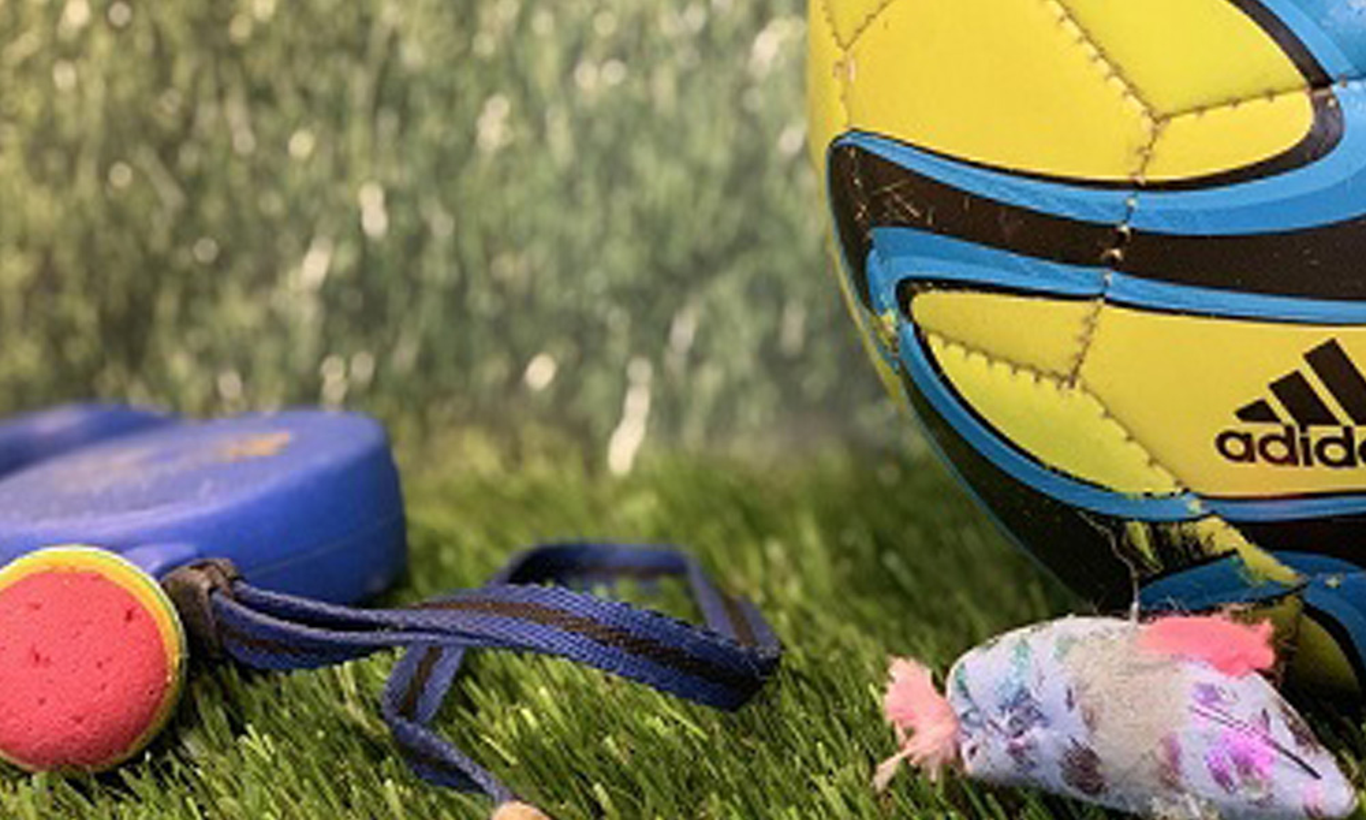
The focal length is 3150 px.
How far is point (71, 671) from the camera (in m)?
0.54
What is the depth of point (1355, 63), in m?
0.49
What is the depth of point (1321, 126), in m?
0.49
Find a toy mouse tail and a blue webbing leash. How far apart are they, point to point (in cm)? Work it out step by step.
Toy mouse tail: pixel (917, 722), depth ≈ 51.7 cm
Blue webbing leash: pixel (496, 626), depth ≈ 53.7 cm
Gap across the image ≈ 7.2 cm
Depth gap = 53.7 − 51.7 = 2.0 cm
Distance = √(gap across the image² + depth gap²) = √(7.2² + 2.0²) = 7.5 cm
